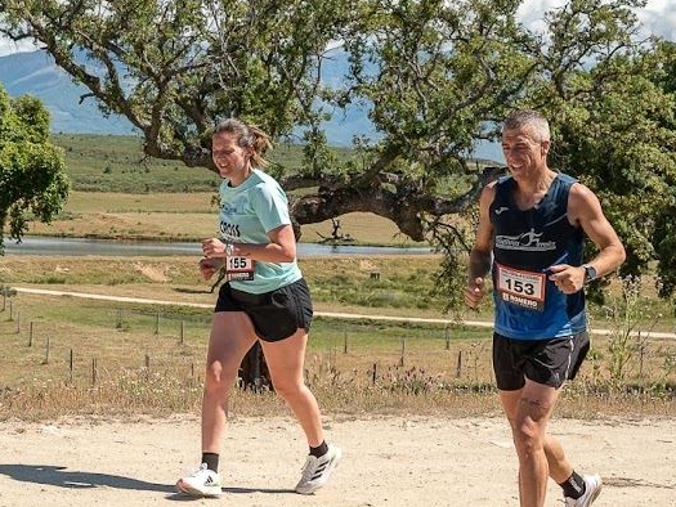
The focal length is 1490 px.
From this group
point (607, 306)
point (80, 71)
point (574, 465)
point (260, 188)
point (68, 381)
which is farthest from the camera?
point (607, 306)

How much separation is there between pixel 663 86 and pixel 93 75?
19921mm

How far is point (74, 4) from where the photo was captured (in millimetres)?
23636

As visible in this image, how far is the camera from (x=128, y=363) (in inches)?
1746

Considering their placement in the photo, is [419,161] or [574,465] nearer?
[574,465]

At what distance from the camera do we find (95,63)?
2445 centimetres

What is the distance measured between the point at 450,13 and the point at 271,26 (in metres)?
3.09

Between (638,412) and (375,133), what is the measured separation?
1239 centimetres

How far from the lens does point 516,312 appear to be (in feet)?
26.2

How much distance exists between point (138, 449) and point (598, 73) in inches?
634

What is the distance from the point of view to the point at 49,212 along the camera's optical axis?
1028 inches

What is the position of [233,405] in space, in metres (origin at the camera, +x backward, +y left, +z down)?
(-13.46, 0.94, 1.38)

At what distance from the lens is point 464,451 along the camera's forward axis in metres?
11.8

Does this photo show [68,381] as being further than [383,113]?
No

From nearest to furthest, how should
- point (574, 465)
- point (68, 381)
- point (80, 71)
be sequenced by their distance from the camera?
1. point (574, 465)
2. point (68, 381)
3. point (80, 71)

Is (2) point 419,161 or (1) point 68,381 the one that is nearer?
(1) point 68,381

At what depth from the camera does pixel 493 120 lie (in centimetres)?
2495

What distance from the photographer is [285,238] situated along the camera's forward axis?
368 inches

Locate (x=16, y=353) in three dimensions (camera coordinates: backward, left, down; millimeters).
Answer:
(-51490, 11224, 3479)

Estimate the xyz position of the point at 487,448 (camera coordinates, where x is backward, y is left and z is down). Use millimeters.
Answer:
(-11918, -1173, 1541)

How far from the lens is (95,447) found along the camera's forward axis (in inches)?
435

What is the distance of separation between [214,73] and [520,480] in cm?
1738

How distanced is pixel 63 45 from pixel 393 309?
184 feet
